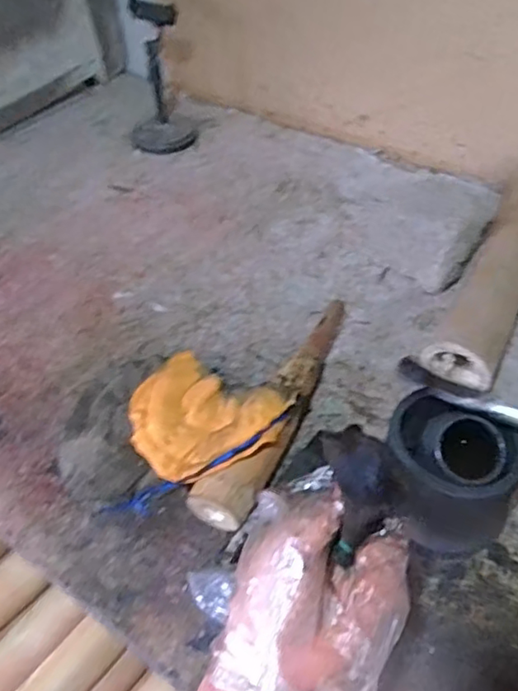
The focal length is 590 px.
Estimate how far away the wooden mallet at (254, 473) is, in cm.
57.7
